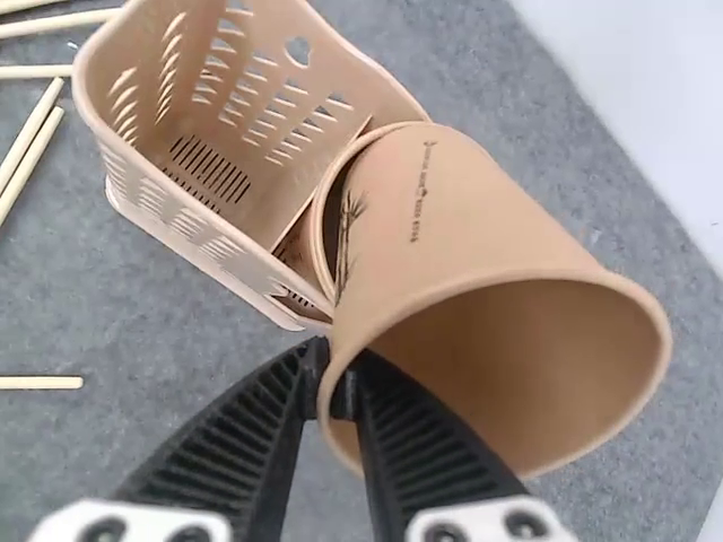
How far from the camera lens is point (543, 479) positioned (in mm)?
406

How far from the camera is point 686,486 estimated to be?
49.0 cm

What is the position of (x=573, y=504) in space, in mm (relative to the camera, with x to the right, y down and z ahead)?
(165, 191, 421)

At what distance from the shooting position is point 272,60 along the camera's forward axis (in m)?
0.203

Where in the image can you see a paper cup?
(486, 326)

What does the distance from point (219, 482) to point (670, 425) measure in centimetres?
51.4

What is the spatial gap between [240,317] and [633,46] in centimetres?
35.1

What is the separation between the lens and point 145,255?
0.284 m

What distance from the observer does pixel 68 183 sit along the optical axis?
0.883 ft

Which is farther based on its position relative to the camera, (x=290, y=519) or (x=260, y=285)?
(x=290, y=519)

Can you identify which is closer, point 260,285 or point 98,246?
point 260,285

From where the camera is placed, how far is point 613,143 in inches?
18.19

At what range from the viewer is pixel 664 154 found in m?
0.451

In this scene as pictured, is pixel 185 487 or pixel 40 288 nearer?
pixel 185 487

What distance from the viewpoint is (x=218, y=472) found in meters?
0.086

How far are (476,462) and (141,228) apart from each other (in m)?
0.247

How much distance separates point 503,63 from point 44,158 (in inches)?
12.83

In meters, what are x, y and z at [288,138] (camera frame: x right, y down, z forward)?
(-0.042, -0.066, 0.251)
